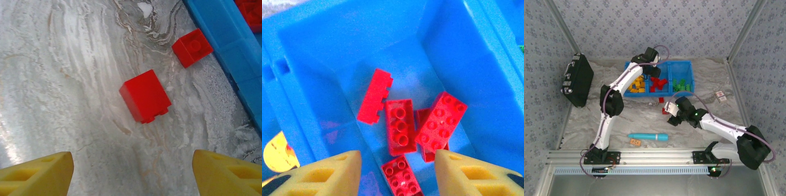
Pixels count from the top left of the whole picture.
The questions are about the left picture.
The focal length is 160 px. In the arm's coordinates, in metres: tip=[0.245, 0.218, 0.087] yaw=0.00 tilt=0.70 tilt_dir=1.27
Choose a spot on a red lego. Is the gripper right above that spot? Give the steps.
Red lego: at (145, 96)
Spot straight below the gripper: (116, 148)
Error right in the image ≈ 0.022 m
Error up in the image ≈ 0.048 m
Image right, in the arm's axes = (cos(yaw), sin(yaw)) = (cos(0.00), sin(0.00)) = (1.000, 0.000)
Image up, in the arm's axes = (-sin(yaw), cos(yaw)) = (0.000, 1.000)
Move = error right · image right + error up · image up = 0.022 · (1.000, 0.000) + 0.048 · (0.000, 1.000) = (0.022, 0.048) m
New position = tip + move = (0.245, 0.218) + (0.022, 0.048) = (0.267, 0.266) m
Length of the move = √(0.022² + 0.048²) = 0.053 m
Lined up (within 0.02 m)? 0.053 ≥ 0.02, so no
